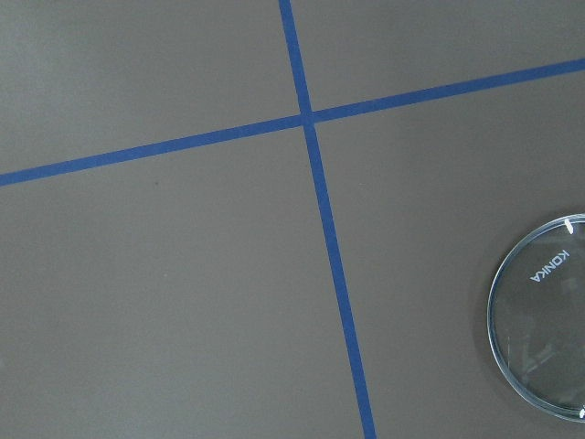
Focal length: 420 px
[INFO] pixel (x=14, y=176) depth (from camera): 371 mm
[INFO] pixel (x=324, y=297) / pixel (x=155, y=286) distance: 146 mm
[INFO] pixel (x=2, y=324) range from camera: 370 mm
